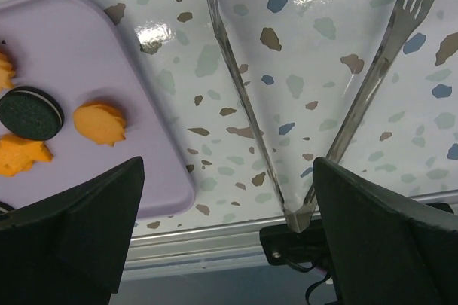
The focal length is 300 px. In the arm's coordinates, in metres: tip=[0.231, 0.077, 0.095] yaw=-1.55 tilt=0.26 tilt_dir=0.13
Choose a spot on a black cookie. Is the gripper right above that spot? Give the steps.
Black cookie: at (29, 113)
Spot straight below the gripper: (232, 83)
Offset right in the picture ≈ -0.155 m
Offset up in the picture ≈ -0.019 m
Picture right, in the arm's axes = (cos(yaw), sin(yaw)) = (cos(-1.55), sin(-1.55)) = (0.021, -1.000)
Picture up, in the arm's axes = (-sin(yaw), cos(yaw)) = (1.000, 0.021)
Move = offset right × picture right + offset up × picture up = -0.155 × (0.021, -1.000) + (-0.019) × (1.000, 0.021) = (-0.022, 0.155) m
Target = tip + move = (0.231, 0.077) + (-0.022, 0.155) = (0.209, 0.232) m
Length of the move = √((-0.022)² + 0.155²) = 0.157 m
Lined up (within 0.02 m)? 0.157 ≥ 0.02, so no
